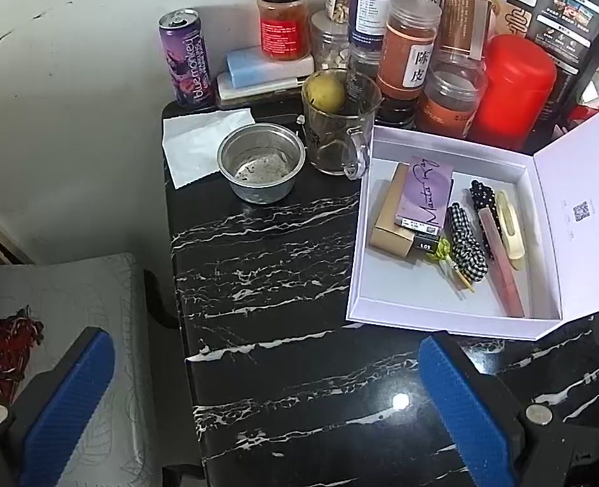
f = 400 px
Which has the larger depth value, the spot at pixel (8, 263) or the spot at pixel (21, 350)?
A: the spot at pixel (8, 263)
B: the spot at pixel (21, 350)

A

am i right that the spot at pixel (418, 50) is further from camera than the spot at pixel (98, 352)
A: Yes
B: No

A

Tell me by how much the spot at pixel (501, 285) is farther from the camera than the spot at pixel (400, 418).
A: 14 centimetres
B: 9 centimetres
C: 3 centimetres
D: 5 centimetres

D

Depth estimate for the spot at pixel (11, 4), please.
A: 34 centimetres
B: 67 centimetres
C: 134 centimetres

A

